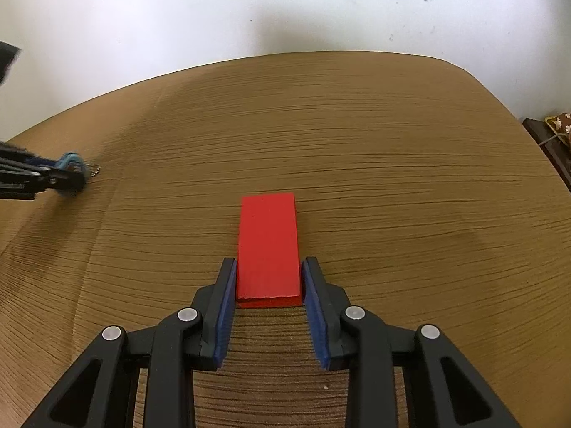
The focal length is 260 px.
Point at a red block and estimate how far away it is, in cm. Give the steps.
Location: (268, 260)
Edges: (238, 251), (298, 249)
Span in the image = √((298 − 238)² + (251 − 249)²) = 60 px
Actual span ≈ 3.0 cm
Distance = focal length × actual span ÷ span in the image = 260 × 3.0 ÷ 60 = 13.0 cm
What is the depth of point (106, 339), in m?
0.062
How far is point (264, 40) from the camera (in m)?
0.393
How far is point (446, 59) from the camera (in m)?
0.357
